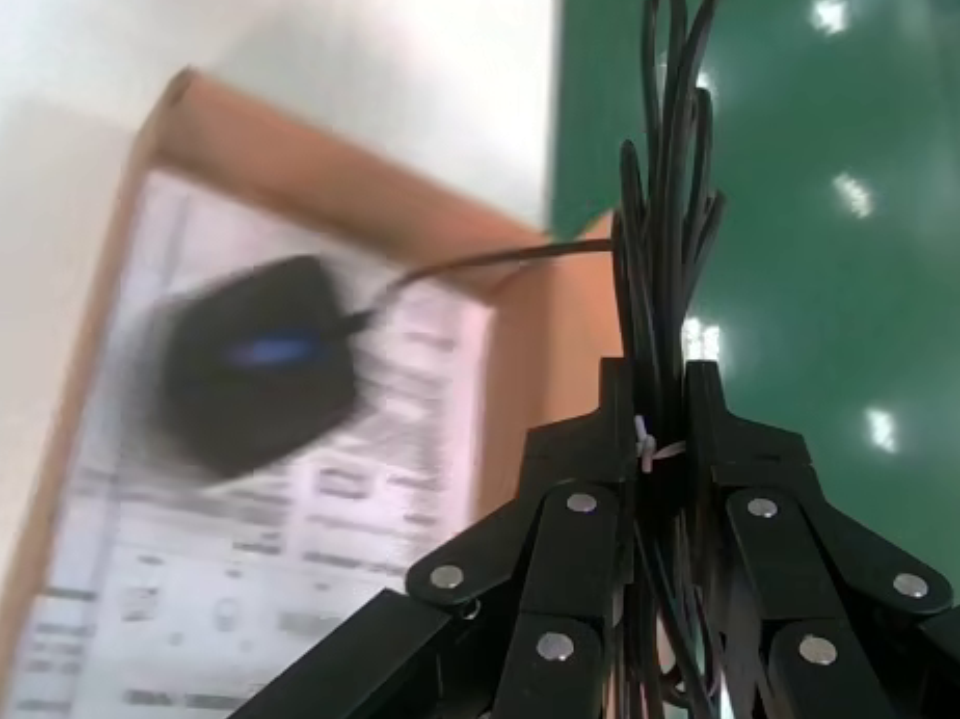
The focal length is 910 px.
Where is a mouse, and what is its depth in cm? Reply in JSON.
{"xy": [256, 377], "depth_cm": 35.0}
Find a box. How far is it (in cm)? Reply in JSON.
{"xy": [215, 138], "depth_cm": 34.0}
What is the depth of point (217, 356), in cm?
34.5
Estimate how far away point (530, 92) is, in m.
0.50
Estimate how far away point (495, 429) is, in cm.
40.8
